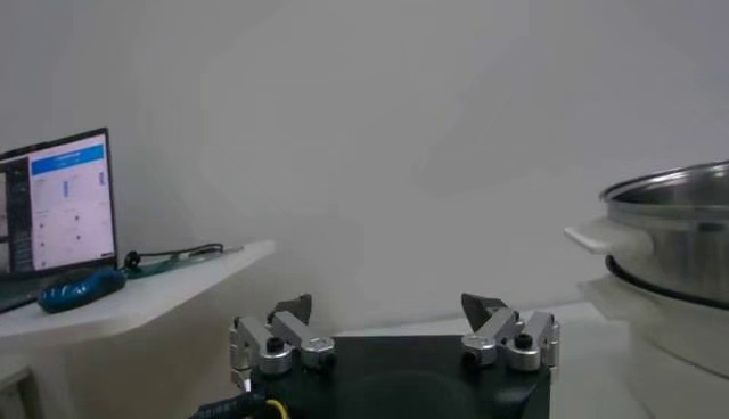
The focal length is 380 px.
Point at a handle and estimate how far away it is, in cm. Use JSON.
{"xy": [604, 236], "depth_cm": 33.4}
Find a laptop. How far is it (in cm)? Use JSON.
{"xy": [57, 194], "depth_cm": 67.5}
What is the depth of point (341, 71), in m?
0.679
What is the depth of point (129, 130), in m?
0.782
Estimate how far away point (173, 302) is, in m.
0.378
